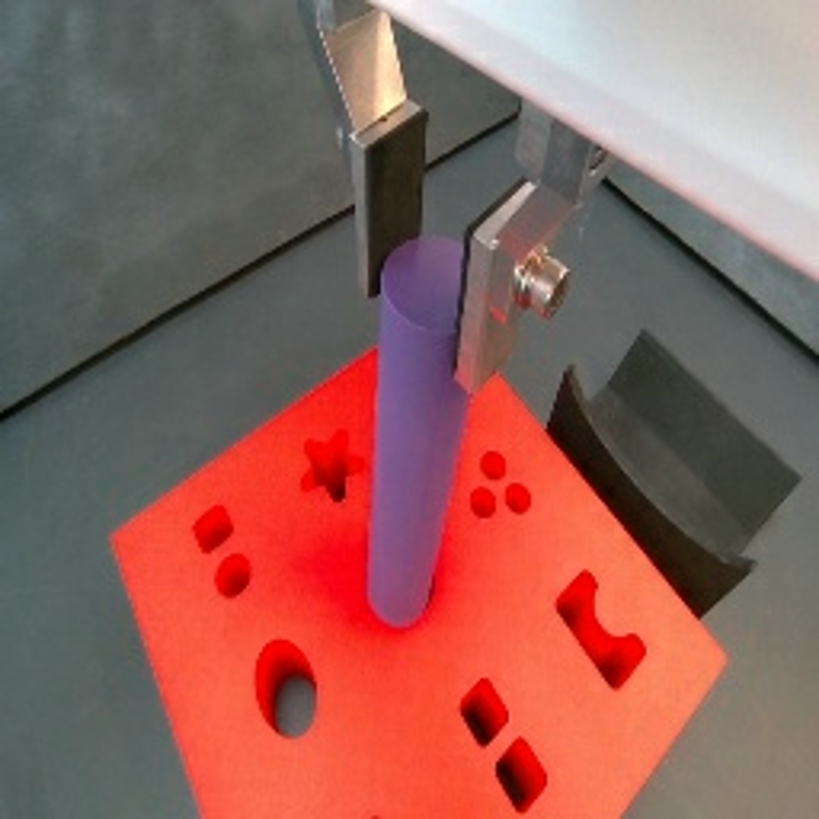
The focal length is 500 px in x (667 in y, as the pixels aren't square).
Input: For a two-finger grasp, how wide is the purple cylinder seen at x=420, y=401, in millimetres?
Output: Roughly 28 millimetres
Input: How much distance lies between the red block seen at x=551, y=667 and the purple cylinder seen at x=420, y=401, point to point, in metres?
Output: Roughly 0.146 metres
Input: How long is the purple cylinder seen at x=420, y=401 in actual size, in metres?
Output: Roughly 0.145 metres
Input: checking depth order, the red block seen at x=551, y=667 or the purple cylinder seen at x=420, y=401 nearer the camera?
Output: The purple cylinder
